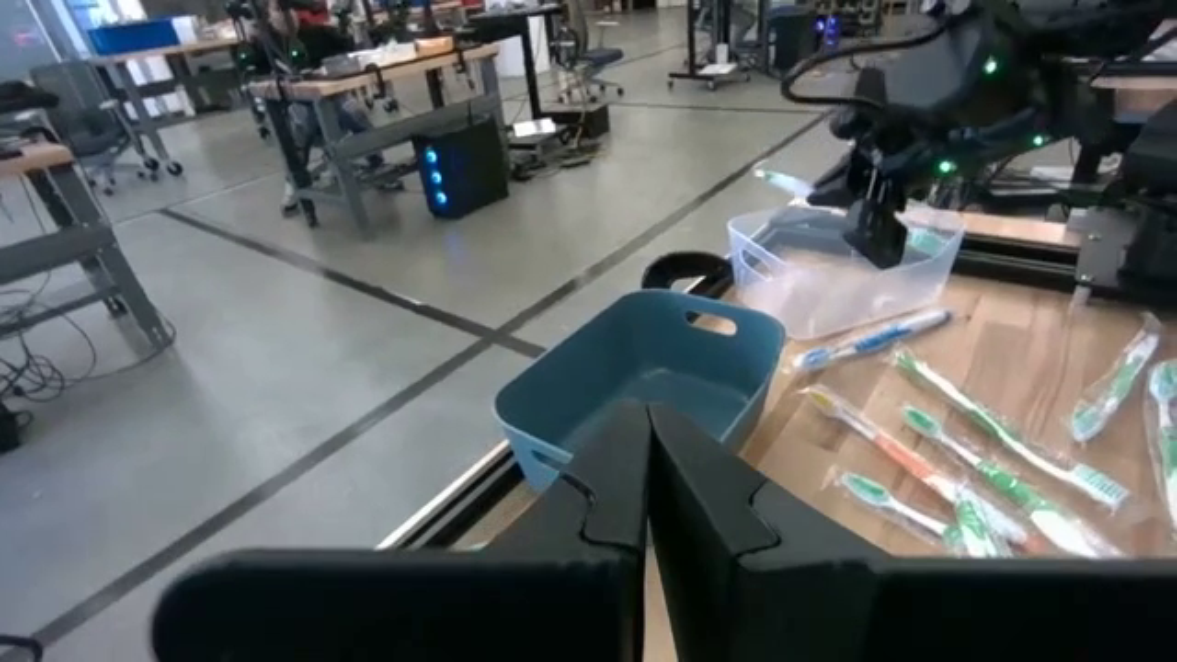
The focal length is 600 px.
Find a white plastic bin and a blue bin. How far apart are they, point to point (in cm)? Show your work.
White plastic bin: at (806, 282), depth ≈ 55.0 cm
Blue bin: at (639, 355), depth ≈ 53.5 cm
Offset in the image plane ≈ 17.0 cm
Depth offset = 55.0 − 53.5 = 1.5 cm
Distance = √(offset in the image plane² + depth offset²) = √(17.0² + 1.5²) = 17.1 cm
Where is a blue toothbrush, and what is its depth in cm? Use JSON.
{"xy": [925, 320], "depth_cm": 55.8}
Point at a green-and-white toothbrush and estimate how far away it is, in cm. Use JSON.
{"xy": [1076, 475], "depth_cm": 38.8}
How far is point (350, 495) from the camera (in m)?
1.67
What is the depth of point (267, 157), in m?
5.23
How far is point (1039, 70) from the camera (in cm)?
37.1
